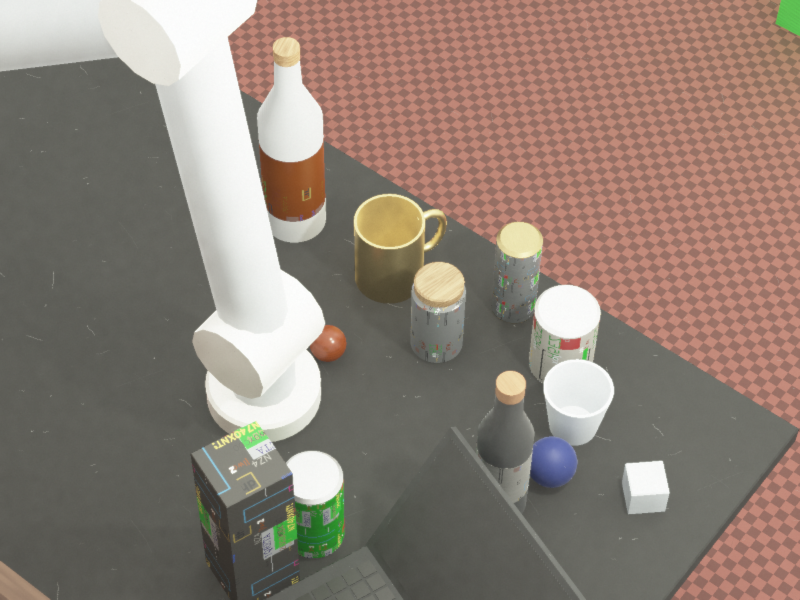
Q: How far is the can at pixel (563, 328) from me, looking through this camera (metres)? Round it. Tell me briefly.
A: Depth: 2.1 meters.
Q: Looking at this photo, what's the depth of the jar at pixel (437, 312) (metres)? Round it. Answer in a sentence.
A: It's about 2.1 meters away.
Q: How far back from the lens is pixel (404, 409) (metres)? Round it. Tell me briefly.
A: About 2.2 meters.
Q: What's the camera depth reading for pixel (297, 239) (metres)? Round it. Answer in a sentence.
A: Its depth is about 2.3 meters.
